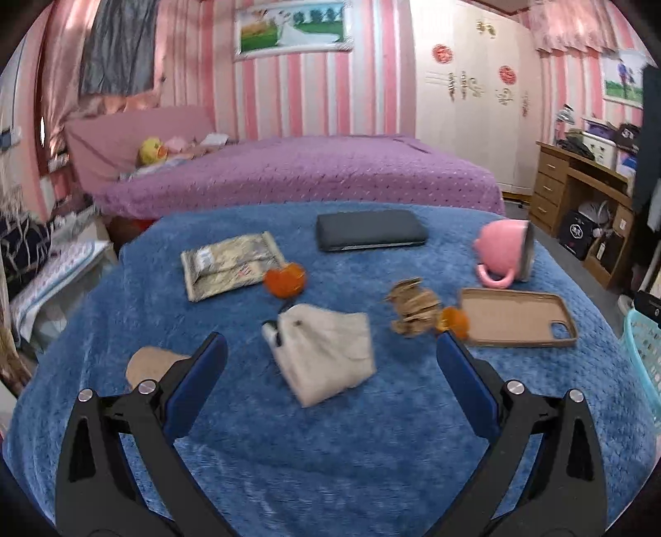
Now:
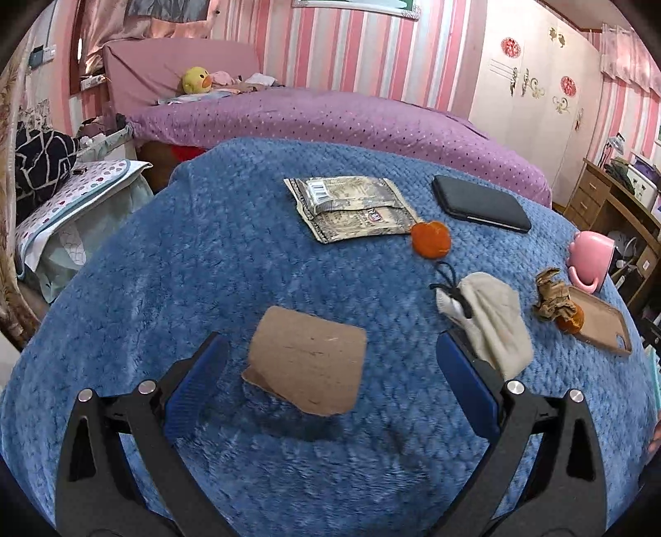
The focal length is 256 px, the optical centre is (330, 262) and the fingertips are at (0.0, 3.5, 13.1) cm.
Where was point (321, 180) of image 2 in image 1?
[208, 248]
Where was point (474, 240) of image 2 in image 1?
[346, 269]
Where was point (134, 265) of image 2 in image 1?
[86, 328]
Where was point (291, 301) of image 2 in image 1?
[169, 343]
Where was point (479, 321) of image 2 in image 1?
[287, 349]
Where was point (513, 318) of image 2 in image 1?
[346, 341]
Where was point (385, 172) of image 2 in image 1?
[270, 226]
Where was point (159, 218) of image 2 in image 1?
[103, 294]
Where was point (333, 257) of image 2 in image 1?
[202, 310]
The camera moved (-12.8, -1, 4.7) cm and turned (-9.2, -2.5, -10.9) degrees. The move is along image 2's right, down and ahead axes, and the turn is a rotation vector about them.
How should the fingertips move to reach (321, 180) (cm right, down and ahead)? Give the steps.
Match in image 1: (208, 248)
Lens distortion: too large to triangulate
Estimated depth ≈ 26.4 cm
Right of the camera ≈ -0.9 cm
Down from the camera ≈ -8.8 cm
Offset = (right, down, depth) - fingertips = (-0.9, -8.8, 26.4) - (0.0, 3.5, 13.1) = (-0.9, -12.3, 13.3) cm
Between the fingers? no
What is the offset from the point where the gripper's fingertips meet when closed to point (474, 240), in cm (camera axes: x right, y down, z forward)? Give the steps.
Match in image 1: (346, 269)
Lens distortion: too large to triangulate
Estimated depth ≈ 25.5 cm
Right of the camera ≈ 16.3 cm
Down from the camera ≈ -2.6 cm
Offset = (right, down, depth) - fingertips = (16.3, -2.6, 25.5) - (0.0, 3.5, 13.1) = (16.3, -6.1, 12.4) cm
Between the fingers? no
